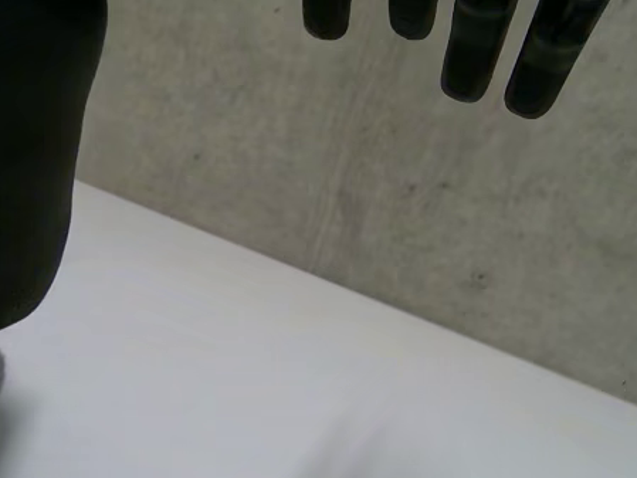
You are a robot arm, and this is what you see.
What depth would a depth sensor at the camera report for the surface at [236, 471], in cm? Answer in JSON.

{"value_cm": 37.6}

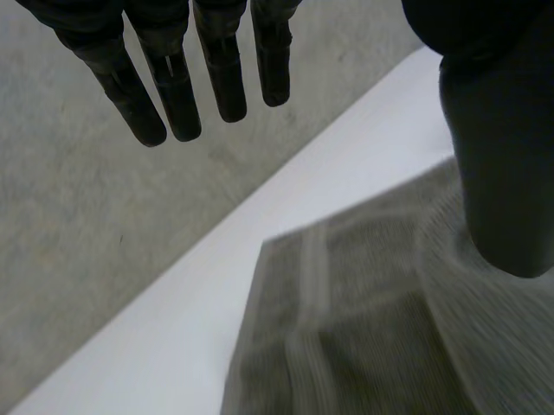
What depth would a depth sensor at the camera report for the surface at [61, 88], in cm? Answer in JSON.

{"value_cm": 52.7}

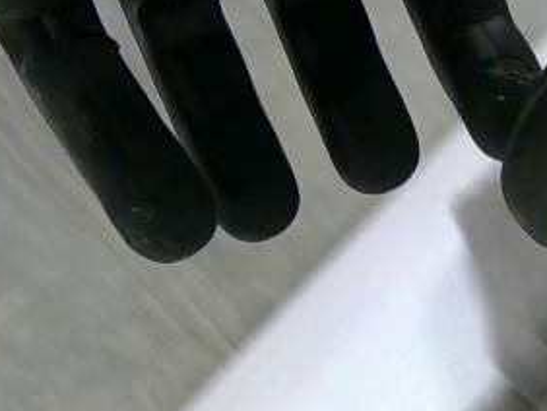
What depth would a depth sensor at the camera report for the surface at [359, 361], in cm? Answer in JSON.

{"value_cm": 43.7}

